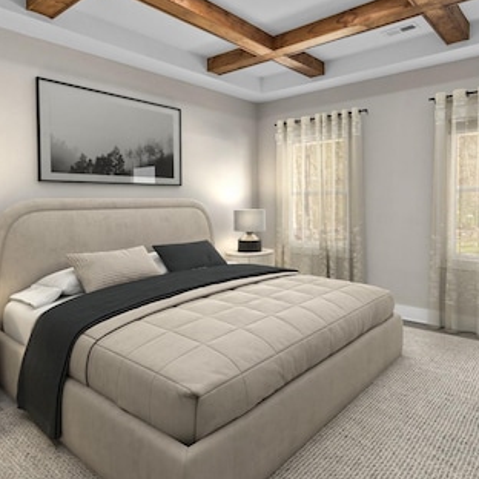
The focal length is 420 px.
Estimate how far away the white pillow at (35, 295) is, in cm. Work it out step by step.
Endpoints: (16, 301), (59, 287)
Physical size ≈ 29.7 cm
Size in pixels = √((59 − 16)² + (301 − 287)²) = 45 px
Depth = focal length × physical size / size in pixels = 420 × 29.7 / 45 = 277.2 cm
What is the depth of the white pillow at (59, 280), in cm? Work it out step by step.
Endpoints: (35, 283), (74, 270)
Physical size ≈ 28.5 cm
Size in pixels = √((74 − 35)² + (283 − 270)²) = 41 px
Depth = focal length × physical size / size in pixels = 420 × 28.5 / 41 = 292.0 cm
